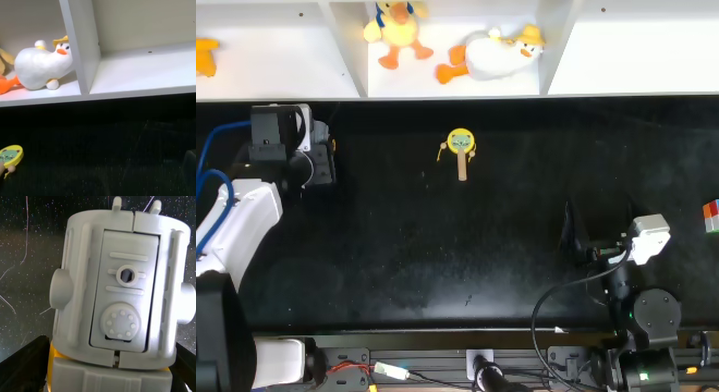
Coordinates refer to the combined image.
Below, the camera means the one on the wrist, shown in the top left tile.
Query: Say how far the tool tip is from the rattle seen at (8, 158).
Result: 286 mm in a straight line.
